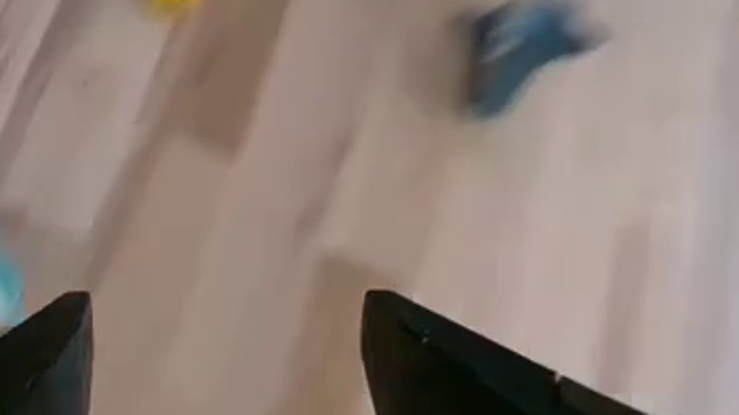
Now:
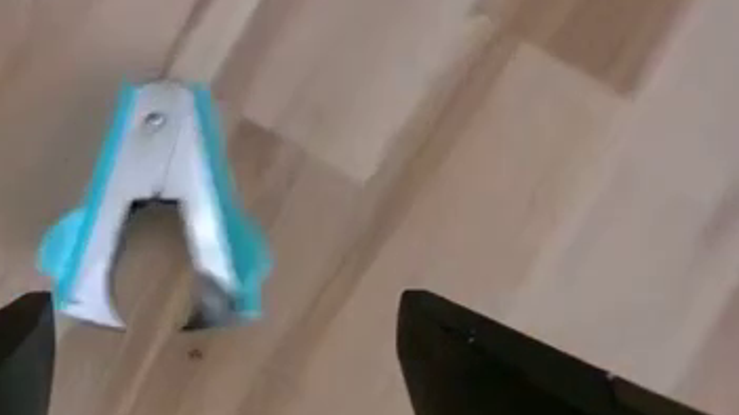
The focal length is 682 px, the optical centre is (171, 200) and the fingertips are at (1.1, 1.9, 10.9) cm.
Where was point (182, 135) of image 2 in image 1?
out of view
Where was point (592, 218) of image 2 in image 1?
[228, 233]
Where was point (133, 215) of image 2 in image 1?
out of view
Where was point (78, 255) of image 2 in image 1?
out of view
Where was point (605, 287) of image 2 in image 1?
[243, 277]
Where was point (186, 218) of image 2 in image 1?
out of view
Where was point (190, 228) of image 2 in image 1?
out of view
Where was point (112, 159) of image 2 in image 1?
out of view
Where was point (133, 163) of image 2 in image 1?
out of view
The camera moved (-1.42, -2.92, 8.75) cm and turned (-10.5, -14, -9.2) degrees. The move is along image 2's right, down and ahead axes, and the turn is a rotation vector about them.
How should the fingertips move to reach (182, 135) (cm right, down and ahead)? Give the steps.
Same point in image 1: out of view, so can't triangulate
Depth by eye ≈ 14.6 cm
Right of the camera = (x − centre x) × depth / focal length = (182 − 171) × 14.6 / 682 = 0.2 cm
Down from the camera = (y − centre y) × depth / focal length = (135 − 200) × 14.6 / 682 = -1.4 cm
Offset = (right, down, depth) − fingertips = (0.2, -1.4, 14.6) − (1.1, 1.9, 10.9) = (-0.9, -3.3, 3.7) cm
Between the fingers? no
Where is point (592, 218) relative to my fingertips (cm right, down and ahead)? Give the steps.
Same point in image 1: (228, 233)
Lens distortion: small
With the camera's turn undone = (228, 233) rotated by (10.5, 14, 9.2) degrees = (408, 129)
Shift in x = 408 − 592 = -184 px
Pixels from centre = 408 − 171 = 237 px
Depth = (focal length × move right − pixels from centre × move ahead) / shift = (682 × (-1.42) − 237 × 8.75) / (-184) = (-968.44 − 2073.75) / (-184) = -3042.19 / (-184) = 16.5 cm
Right of the camera = (x − centre x) × depth / focal length = (592 − 171) × 16.5 / 682 = 10.2 cm
Down from the camera = (y − centre y) × depth / focal length = (218 − 200) × 16.5 / 682 = 0.4 cm
Offset = (right, down, depth) − fingertips = (10.2, 0.4, 16.5) − (1.1, 1.9, 10.9) = (9.1, -1.5, 5.6) cm
Between the fingers? no
